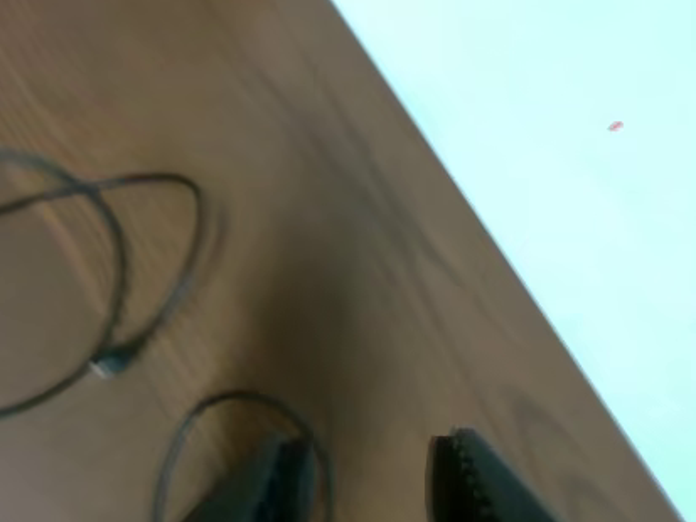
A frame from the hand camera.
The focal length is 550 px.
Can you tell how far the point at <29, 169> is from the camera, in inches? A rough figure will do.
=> 14 inches
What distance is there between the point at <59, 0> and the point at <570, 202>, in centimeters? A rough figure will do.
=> 45 centimeters
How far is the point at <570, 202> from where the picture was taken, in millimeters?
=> 486 millimeters
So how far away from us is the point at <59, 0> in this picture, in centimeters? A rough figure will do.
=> 42 centimeters
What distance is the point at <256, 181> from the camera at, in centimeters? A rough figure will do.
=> 45 centimeters
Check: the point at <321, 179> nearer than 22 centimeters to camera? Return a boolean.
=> False
